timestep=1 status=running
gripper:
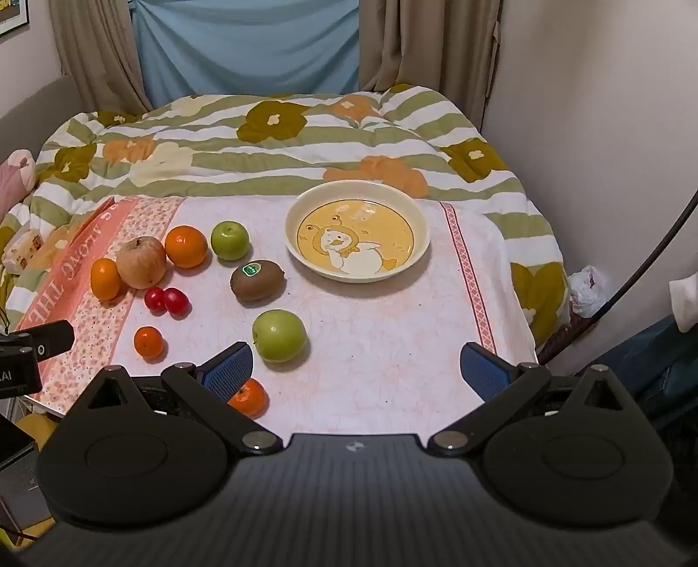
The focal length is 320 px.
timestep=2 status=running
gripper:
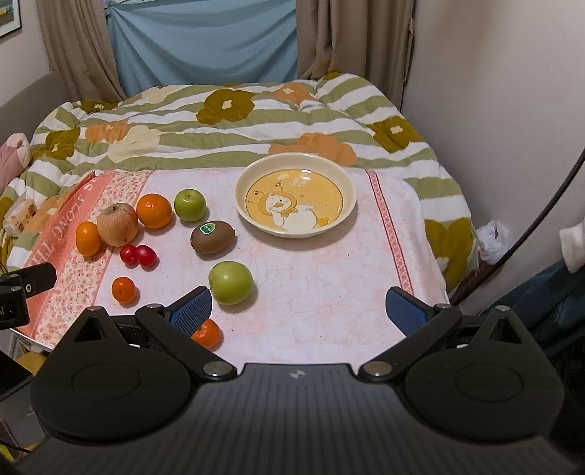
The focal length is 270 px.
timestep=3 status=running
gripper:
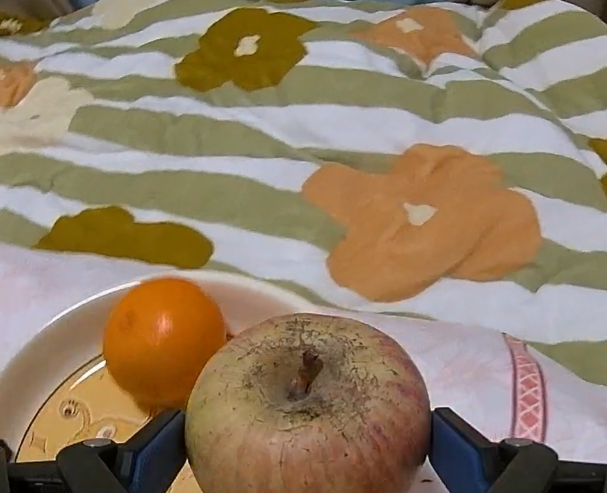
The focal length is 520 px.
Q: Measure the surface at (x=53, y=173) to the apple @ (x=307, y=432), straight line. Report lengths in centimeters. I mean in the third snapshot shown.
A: roughly 75.8 cm
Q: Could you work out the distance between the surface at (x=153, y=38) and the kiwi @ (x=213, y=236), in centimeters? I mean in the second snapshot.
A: roughly 157.5 cm
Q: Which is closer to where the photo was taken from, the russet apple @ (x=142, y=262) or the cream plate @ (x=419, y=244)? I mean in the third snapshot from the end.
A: the russet apple
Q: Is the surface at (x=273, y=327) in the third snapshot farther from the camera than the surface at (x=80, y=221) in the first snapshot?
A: no
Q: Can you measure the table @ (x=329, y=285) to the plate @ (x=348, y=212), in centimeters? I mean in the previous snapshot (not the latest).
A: roughly 11.5 cm
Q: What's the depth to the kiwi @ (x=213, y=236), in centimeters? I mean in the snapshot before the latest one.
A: roughly 36.6 cm
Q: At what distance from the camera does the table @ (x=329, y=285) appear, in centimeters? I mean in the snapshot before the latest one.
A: roughly 35.8 cm
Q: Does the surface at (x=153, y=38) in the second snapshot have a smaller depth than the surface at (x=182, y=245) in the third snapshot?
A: no
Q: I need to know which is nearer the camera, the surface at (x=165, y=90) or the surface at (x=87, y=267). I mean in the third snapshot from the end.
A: the surface at (x=87, y=267)
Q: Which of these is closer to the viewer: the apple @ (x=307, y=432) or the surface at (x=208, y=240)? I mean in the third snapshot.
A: the apple @ (x=307, y=432)
